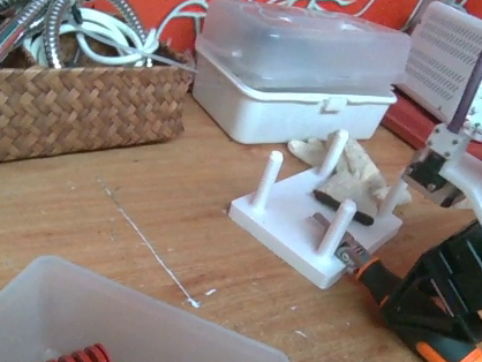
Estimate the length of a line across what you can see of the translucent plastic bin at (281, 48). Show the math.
Physical size ≈ 28.1 cm
Edges: (197, 38), (404, 64)
Size in the image = √((404 - 197)² + (64 - 38)²) = 209 px
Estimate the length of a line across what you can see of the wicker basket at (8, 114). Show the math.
Physical size ≈ 8.1 cm
Edges: (22, 157), (29, 66)
Size in the image = √((29 - 22)² + (157 - 66)²) = 91 px
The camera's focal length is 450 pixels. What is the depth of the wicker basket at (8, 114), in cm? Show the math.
Depth = focal length × physical size / size in the image = 450 × 8.1 / 91 = 40.1 cm
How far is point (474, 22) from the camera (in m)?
0.646
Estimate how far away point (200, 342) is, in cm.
24.1
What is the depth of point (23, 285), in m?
0.229
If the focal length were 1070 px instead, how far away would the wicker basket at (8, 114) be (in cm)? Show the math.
Depth = focal length × physical size / size in the image = 1070 × 8.1 / 91 = 95.2 cm
